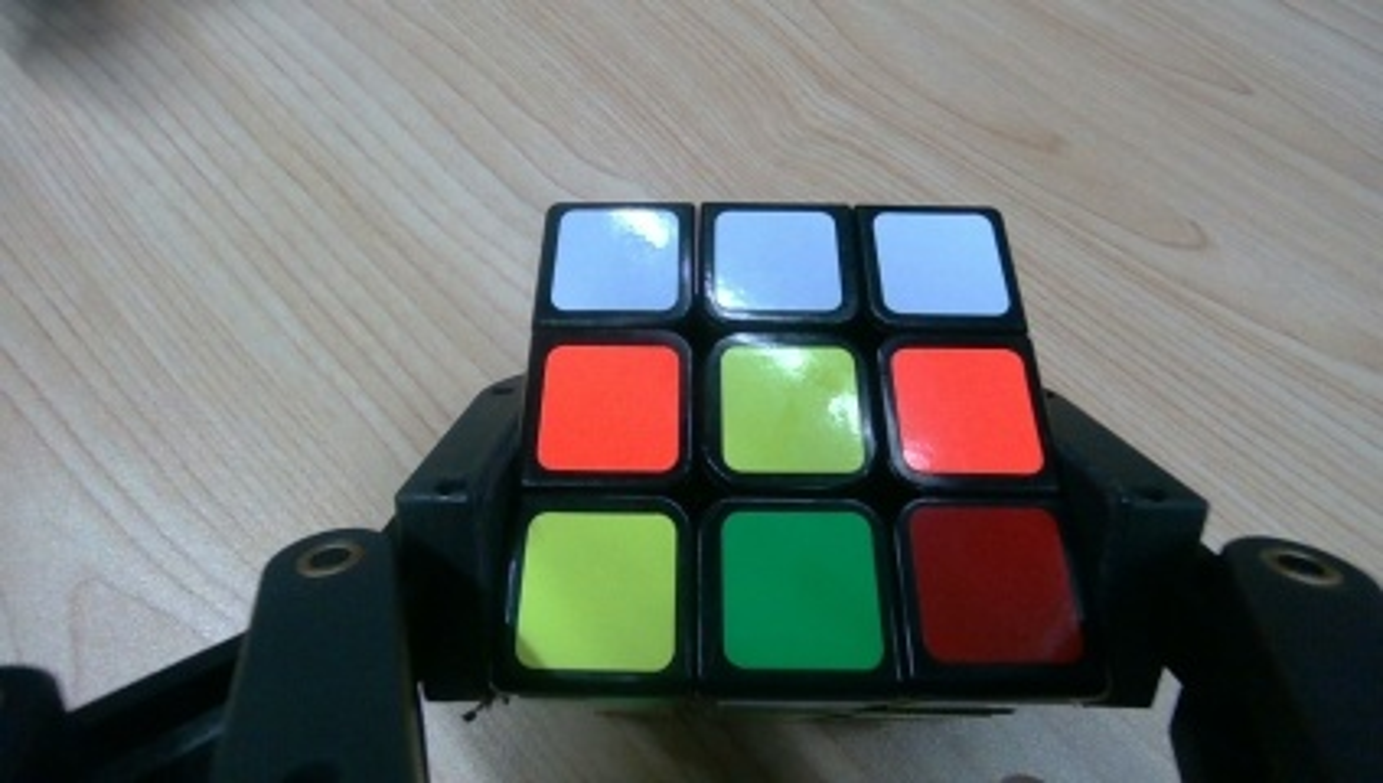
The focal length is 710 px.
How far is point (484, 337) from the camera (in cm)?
14.6
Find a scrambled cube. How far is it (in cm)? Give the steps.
Position in the image: (787, 442)
Endpoints: (523, 449), (1051, 458)
Size in the image = √((1051 - 523)² + (458 - 449)²) = 528 px
Actual size ≈ 5.5 cm
Depth = focal length · actual size / size in the image = 710 · 5.5 / 528 = 7.4 cm
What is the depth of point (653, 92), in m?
0.18
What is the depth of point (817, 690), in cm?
6.4
